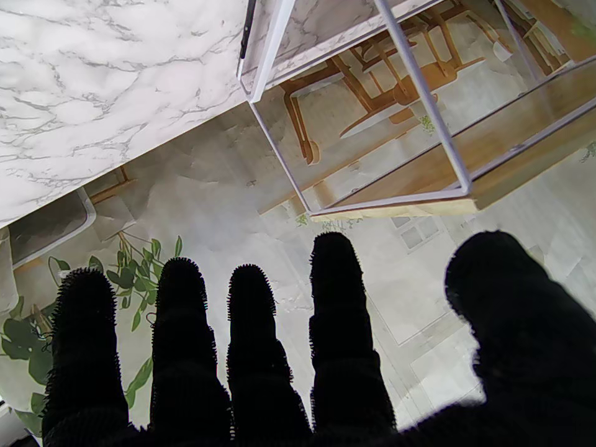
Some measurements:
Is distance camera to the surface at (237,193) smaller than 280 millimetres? nope
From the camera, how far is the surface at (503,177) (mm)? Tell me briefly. Estimated at 161 millimetres.
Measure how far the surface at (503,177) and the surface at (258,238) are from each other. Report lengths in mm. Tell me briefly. Estimated: 528 millimetres.
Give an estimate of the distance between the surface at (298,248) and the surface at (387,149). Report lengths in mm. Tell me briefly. Straight line: 282 millimetres.
